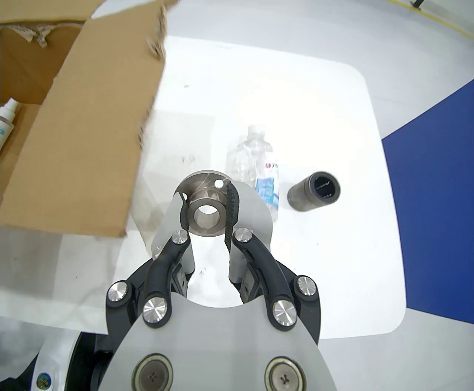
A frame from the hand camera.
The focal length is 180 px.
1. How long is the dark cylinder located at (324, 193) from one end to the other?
83 mm
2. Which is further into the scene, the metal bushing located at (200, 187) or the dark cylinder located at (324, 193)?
the dark cylinder
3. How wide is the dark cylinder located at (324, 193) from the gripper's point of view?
48 mm
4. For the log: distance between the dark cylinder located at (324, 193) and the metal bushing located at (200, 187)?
235 mm
